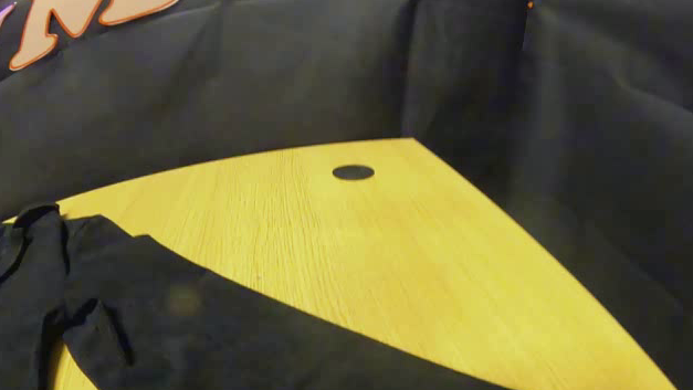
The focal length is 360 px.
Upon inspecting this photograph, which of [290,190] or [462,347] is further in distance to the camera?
[290,190]

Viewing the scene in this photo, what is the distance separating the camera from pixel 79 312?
0.230 m

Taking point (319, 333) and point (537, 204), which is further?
point (537, 204)

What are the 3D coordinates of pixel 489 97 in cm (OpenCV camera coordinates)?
(28.1, -25.1, 70.8)

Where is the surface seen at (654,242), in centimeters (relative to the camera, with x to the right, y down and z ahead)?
(55.5, 4.5, 49.2)

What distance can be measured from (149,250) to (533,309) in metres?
0.337

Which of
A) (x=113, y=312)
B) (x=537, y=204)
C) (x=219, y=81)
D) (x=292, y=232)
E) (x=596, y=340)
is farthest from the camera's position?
(x=537, y=204)

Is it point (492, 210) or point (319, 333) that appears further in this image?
point (492, 210)

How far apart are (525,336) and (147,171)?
25.18 inches

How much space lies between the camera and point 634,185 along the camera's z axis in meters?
0.532

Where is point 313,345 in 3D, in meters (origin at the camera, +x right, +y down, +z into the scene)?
(-0.021, 0.100, 0.200)

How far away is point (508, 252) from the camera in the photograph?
288mm

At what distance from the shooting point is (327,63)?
592 millimetres

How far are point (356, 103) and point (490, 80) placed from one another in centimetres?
29.1

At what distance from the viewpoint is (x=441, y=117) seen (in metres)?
0.686

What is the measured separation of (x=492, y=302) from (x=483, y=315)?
1.7cm

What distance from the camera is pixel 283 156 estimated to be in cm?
54.3

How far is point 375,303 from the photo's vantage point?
0.772 feet

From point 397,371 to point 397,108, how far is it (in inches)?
21.99

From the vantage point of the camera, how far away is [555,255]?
71.2 cm

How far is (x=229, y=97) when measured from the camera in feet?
1.910

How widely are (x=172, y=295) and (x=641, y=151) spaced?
2.435 feet

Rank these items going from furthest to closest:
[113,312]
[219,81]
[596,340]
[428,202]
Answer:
[219,81], [428,202], [113,312], [596,340]
